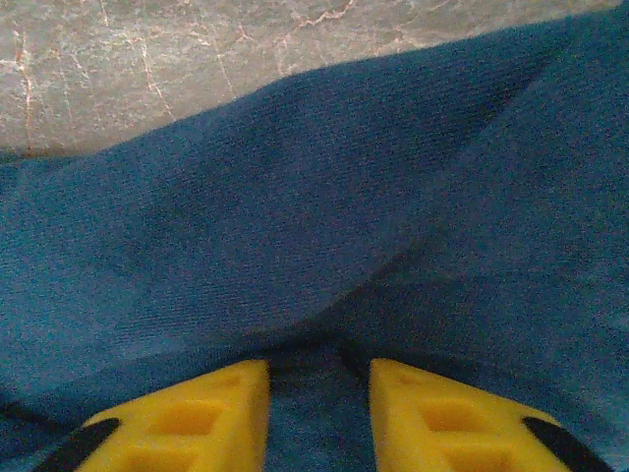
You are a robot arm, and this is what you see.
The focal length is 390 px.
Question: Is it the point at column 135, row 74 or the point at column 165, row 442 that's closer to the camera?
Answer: the point at column 165, row 442

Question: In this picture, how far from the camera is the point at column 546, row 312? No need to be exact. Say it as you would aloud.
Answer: eight centimetres

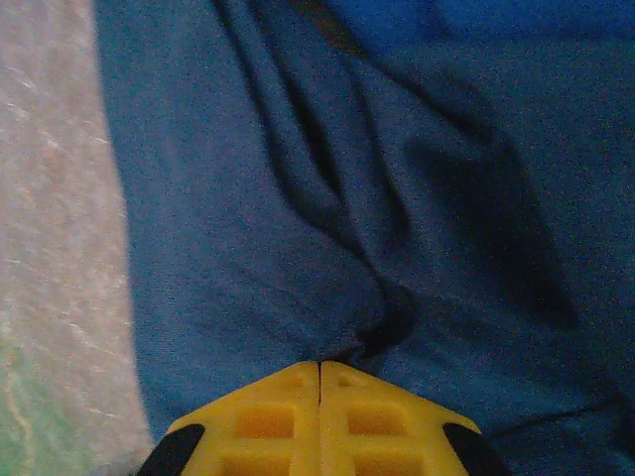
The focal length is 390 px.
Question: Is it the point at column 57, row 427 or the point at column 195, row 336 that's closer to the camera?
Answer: the point at column 195, row 336

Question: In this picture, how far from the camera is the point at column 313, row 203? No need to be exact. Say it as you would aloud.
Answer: ten centimetres

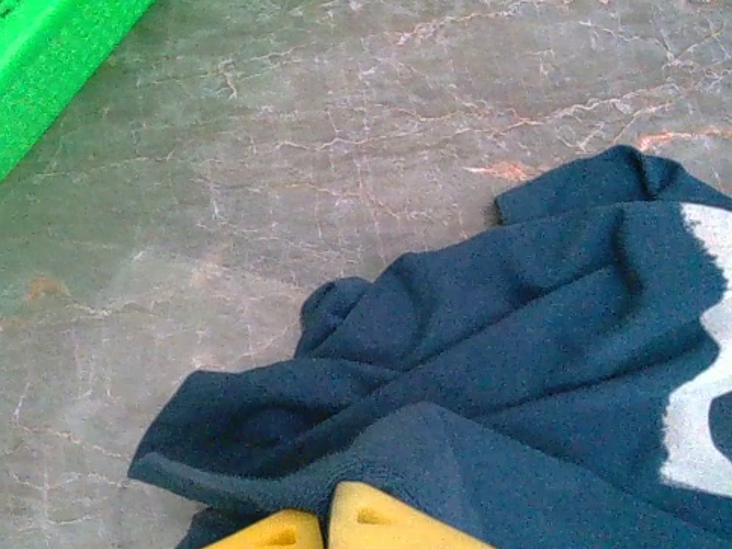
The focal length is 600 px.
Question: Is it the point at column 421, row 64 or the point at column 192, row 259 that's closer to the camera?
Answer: the point at column 192, row 259

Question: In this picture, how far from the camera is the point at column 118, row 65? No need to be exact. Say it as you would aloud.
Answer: thirty centimetres

